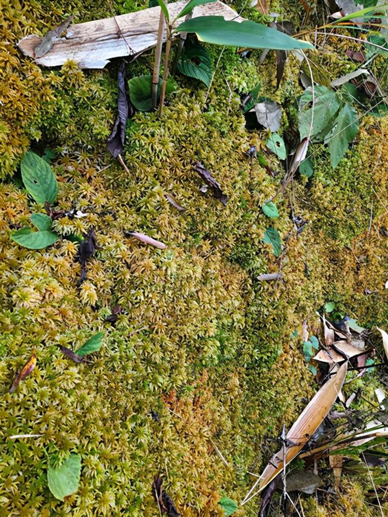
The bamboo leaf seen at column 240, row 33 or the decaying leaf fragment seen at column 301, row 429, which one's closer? The bamboo leaf.
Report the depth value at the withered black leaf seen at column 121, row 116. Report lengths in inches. 21.2 inches.
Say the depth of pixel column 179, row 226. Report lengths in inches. 22.2 inches.
